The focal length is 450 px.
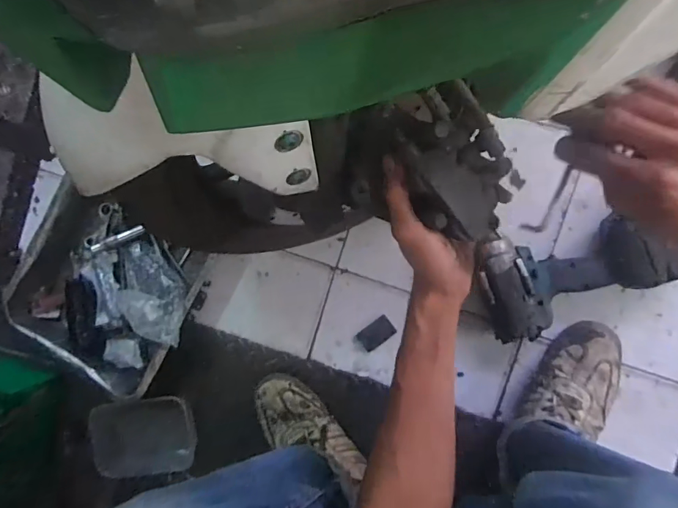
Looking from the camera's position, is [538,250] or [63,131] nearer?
[63,131]

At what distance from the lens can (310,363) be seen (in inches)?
28.76

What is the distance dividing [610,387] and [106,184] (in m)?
0.652

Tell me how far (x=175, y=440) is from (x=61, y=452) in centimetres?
21.8

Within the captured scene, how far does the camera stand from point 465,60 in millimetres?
132

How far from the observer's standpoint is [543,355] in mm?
666

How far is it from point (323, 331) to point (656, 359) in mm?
487

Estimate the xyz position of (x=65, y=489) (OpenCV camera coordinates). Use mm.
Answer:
(-477, 411, 802)

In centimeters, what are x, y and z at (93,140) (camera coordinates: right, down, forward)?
(-17.4, -8.0, 32.1)

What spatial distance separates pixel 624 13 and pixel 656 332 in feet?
2.236

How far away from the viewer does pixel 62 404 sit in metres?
0.789

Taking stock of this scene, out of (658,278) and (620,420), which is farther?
(620,420)

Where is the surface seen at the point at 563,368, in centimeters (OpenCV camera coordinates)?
(30.8, 15.7, 61.5)

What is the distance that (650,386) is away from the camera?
2.110 feet

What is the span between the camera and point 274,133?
0.998ft

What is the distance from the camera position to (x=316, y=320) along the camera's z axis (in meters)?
0.728

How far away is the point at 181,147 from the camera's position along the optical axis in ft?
0.992

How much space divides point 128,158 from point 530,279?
51.0 centimetres

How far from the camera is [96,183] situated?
35.5 cm

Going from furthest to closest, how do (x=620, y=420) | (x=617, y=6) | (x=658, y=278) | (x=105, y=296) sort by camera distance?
(x=105, y=296)
(x=620, y=420)
(x=658, y=278)
(x=617, y=6)

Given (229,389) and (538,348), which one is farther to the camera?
(229,389)

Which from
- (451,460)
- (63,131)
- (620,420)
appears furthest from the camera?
(620,420)

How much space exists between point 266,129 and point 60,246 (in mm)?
631
